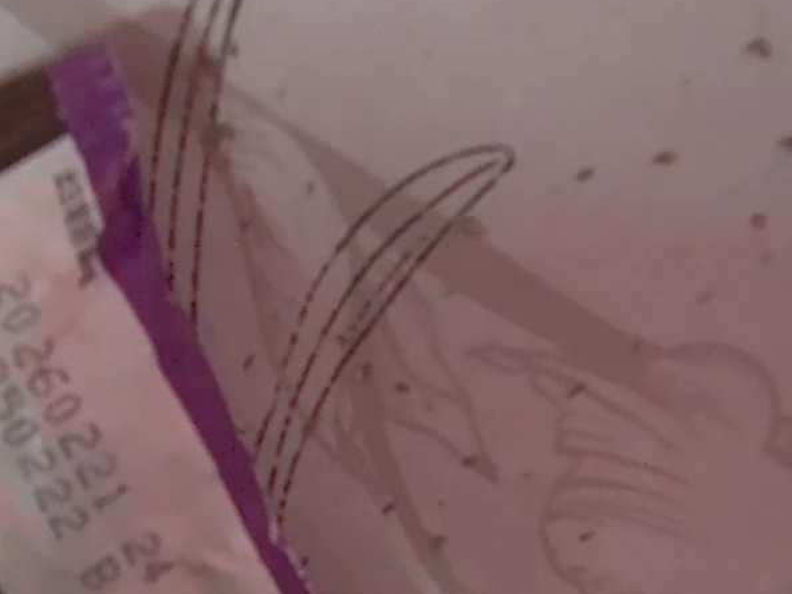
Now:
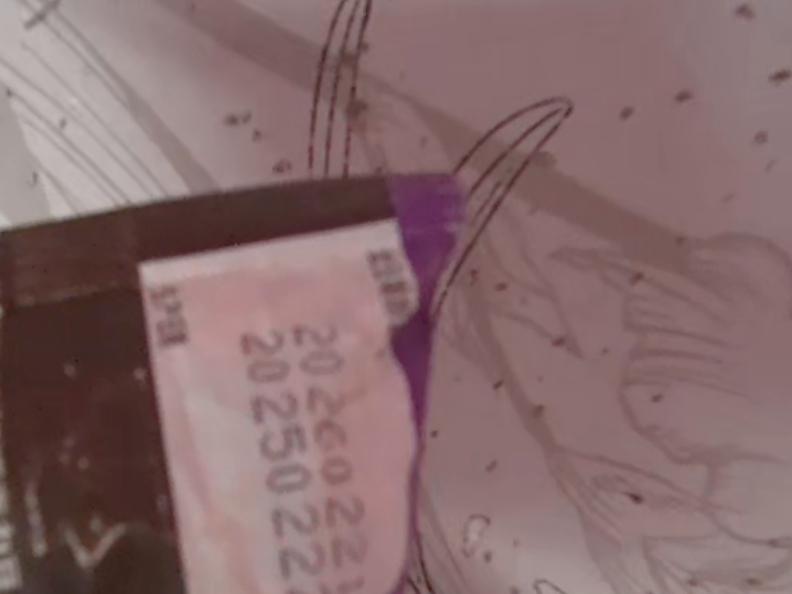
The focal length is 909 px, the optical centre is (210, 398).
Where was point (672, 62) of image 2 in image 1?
[653, 109]
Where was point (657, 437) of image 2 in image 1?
[580, 582]
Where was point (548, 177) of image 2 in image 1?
[474, 251]
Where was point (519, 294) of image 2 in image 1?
[423, 398]
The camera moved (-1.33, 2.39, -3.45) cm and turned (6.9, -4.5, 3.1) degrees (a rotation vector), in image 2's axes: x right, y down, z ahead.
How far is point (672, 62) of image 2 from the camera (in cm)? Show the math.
In image 1: (653, 109)
Lens distortion: small, but non-square pixels can throw off triangulation
Depth ≈ 12.0 cm
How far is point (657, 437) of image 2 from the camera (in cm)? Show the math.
In image 1: (580, 582)
Lens distortion: small, but non-square pixels can throw off triangulation
Depth ≈ 13.1 cm
